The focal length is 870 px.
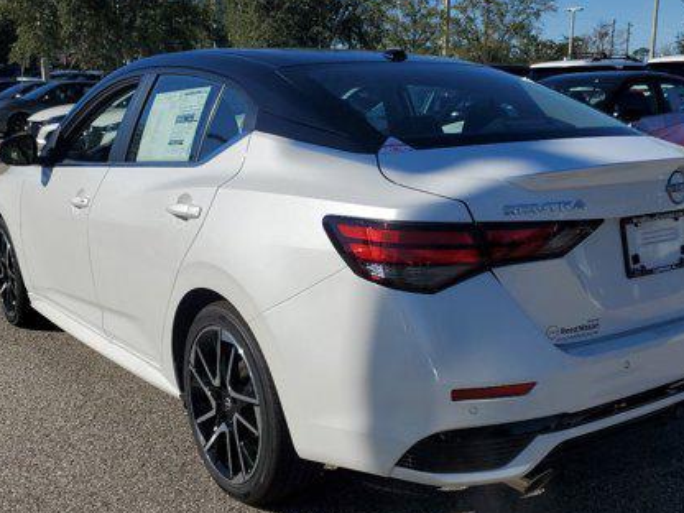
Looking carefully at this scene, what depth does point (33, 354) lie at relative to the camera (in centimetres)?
483

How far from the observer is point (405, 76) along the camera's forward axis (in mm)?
3394

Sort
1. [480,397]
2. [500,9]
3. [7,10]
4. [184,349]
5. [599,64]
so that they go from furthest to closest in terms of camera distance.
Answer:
[500,9]
[7,10]
[599,64]
[184,349]
[480,397]

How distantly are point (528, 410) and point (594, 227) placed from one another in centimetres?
56

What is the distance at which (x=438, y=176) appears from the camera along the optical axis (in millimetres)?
2476

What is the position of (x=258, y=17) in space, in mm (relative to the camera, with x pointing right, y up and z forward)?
(-2615, 7563, 28134)

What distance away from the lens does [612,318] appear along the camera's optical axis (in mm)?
2531

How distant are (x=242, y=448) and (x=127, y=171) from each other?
4.29 feet

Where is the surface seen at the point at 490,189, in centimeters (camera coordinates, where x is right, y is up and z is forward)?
(41, 18, 237)

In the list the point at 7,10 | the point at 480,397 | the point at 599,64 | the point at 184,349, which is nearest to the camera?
the point at 480,397

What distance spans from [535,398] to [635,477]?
109 cm

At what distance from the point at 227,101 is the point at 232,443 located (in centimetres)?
124

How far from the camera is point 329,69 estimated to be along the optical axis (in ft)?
10.8

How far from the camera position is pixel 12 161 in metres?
4.53

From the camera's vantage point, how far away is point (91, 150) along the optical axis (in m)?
4.15

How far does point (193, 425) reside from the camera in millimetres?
3263

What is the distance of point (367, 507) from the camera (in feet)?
10.00

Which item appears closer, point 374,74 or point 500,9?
point 374,74

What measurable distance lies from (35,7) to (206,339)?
25.4m

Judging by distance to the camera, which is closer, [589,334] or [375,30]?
[589,334]

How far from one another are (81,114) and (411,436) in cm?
263

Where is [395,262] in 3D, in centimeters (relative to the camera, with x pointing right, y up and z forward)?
(14, -2, 233)

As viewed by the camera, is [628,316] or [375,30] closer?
[628,316]
